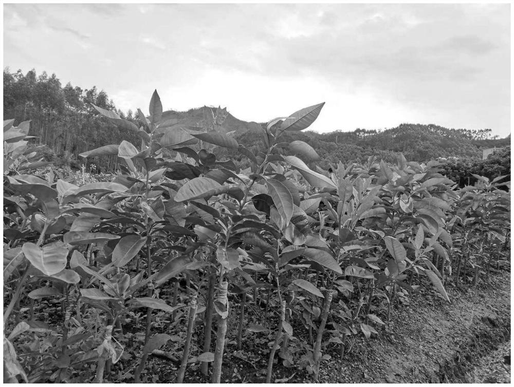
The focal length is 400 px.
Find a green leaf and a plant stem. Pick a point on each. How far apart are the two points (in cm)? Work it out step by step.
Green leaf: pixel (87, 237), depth ≈ 91.9 cm
Plant stem: pixel (148, 310), depth ≈ 115.1 cm
Gap across the image ≈ 24.7 cm
Depth gap = 115.1 - 91.9 = 23.2 cm
Distance = sqrt(gap across the image^2 + depth gap^2) = sqrt(24.7^2 + 23.2^2) = 33.9 cm
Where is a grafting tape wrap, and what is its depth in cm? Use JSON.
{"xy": [222, 300], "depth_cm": 94.8}
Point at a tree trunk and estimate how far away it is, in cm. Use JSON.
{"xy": [320, 333], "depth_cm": 126.9}
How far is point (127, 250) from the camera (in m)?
0.935
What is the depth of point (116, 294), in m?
0.918
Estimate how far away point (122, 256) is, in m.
0.926
